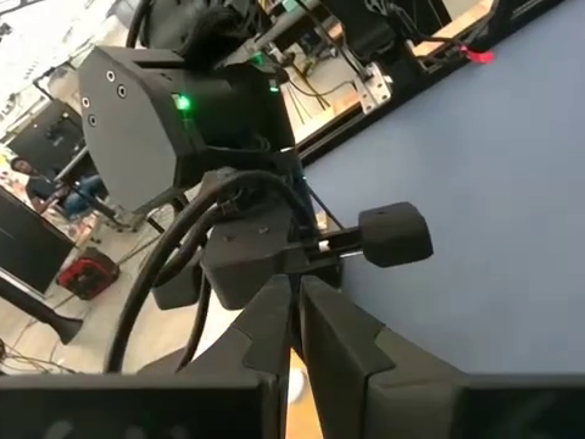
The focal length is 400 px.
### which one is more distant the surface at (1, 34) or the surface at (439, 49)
The surface at (1, 34)

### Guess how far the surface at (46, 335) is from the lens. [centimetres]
About 332.7 cm

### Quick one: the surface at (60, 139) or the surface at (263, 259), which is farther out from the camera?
The surface at (60, 139)

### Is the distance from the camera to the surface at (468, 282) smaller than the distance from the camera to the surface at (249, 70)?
No

